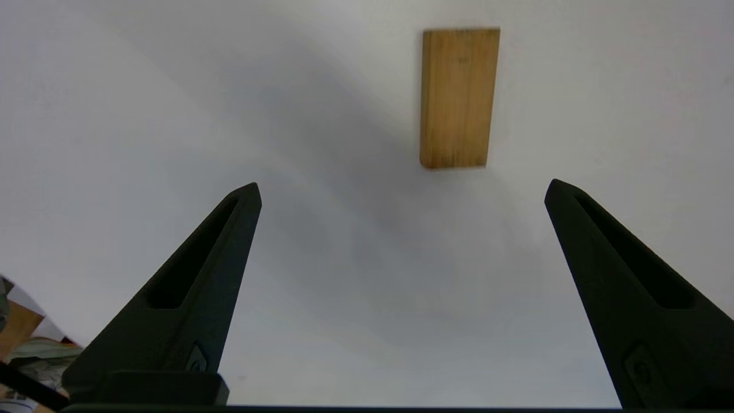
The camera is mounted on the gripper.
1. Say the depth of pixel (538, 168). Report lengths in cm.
23.3 centimetres
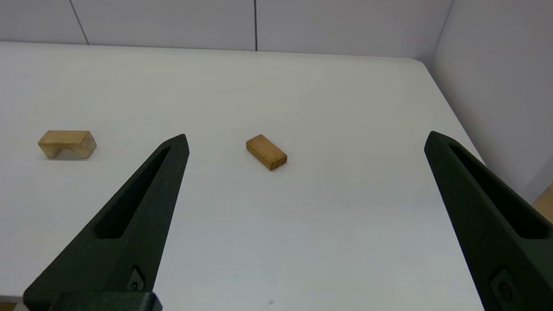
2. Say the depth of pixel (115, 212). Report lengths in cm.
8.5 centimetres
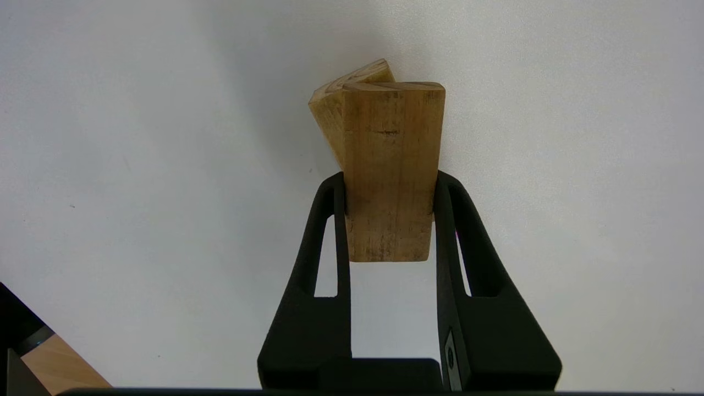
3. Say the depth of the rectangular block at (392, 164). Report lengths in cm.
12.5 centimetres
